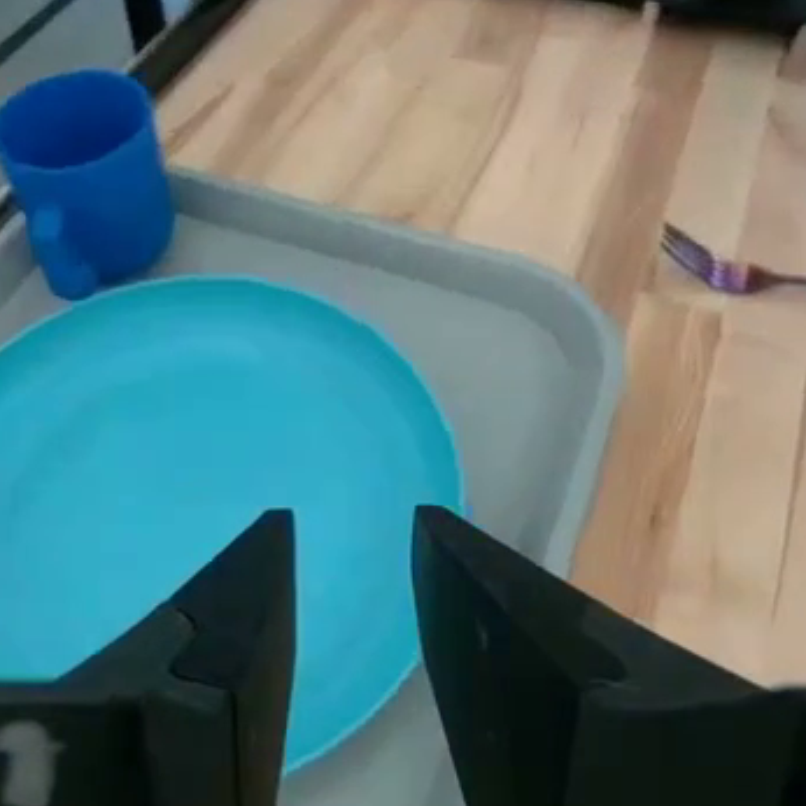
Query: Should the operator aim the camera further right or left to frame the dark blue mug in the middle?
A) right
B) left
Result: B
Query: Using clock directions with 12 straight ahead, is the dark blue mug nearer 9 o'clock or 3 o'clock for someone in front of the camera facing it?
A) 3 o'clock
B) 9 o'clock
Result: A
